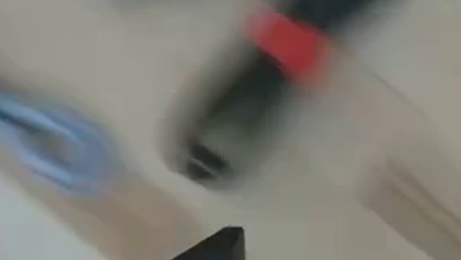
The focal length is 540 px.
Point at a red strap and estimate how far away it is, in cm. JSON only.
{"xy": [292, 41], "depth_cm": 18.8}
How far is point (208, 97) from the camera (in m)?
0.201
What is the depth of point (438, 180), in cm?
21.6
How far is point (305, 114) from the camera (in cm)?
21.6
